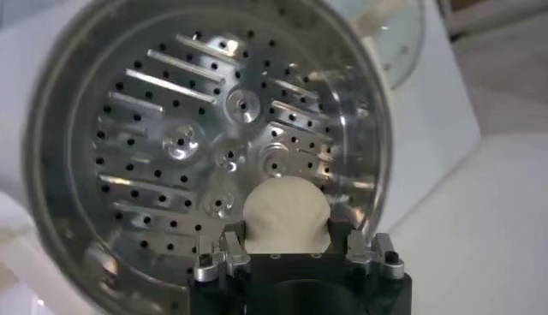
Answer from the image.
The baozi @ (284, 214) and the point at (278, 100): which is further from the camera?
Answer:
point at (278, 100)
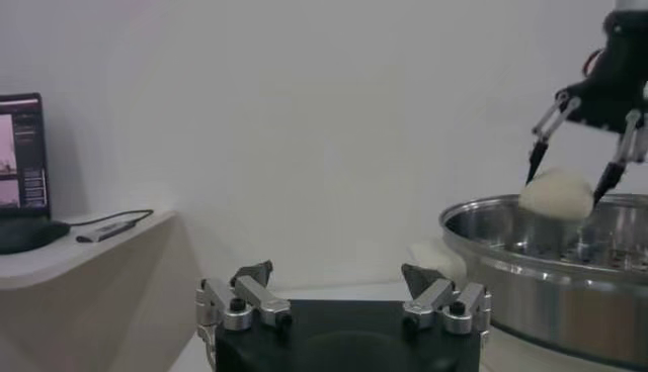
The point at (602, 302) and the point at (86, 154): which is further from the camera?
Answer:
point at (86, 154)
